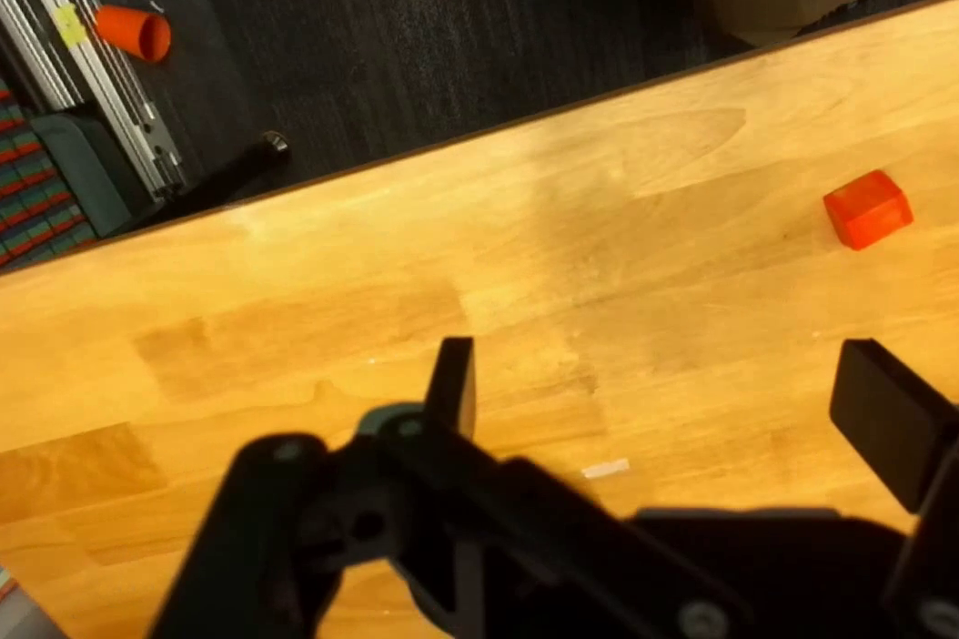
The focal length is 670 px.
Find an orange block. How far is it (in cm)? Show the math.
Pixel: (868, 207)
Edges: (853, 180), (882, 237)
Span in the image = sqrt((882 - 853)^2 + (237 - 180)^2) = 64 px
Physical span ≈ 4.5 cm
Distance from the camera = focal length * physical span / span in the image = 670 * 4.5 / 64 = 47.1 cm
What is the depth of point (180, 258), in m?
0.506
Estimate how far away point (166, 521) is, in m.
0.627
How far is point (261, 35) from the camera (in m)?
1.183
